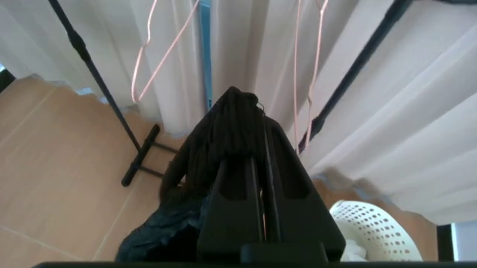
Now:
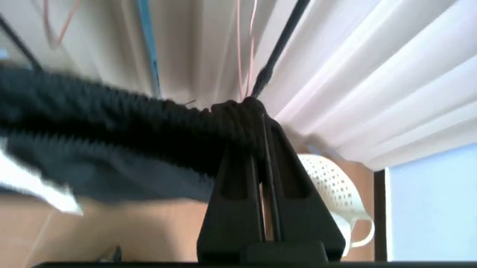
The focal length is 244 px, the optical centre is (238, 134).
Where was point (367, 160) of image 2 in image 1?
[427, 212]
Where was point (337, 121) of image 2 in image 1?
[391, 168]
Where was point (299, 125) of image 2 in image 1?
[348, 169]
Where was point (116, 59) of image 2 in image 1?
[176, 99]
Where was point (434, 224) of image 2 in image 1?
out of view
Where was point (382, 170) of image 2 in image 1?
[447, 225]
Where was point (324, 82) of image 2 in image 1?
[376, 128]
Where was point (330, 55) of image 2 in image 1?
[384, 104]
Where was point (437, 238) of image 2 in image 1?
out of view
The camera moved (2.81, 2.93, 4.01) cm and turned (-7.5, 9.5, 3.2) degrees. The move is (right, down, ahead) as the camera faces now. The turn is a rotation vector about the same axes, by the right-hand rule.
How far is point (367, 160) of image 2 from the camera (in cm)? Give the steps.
Match in image 1: (427, 212)
Lens distortion: small
Without the rotation = (427, 212) rotated by (7.5, -9.5, -3.2) degrees = (368, 164)
Shift in y = 164 − 160 = 4 px, too small to triangulate
Depth ≈ 148.7 cm
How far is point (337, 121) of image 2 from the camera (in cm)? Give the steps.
Match in image 1: (391, 168)
Lens distortion: small
Without the rotation = (391, 168) rotated by (7.5, -9.5, -3.2) degrees = (339, 128)
Shift in y = 128 − 121 = 7 px, too small to triangulate
Depth ≈ 115.3 cm
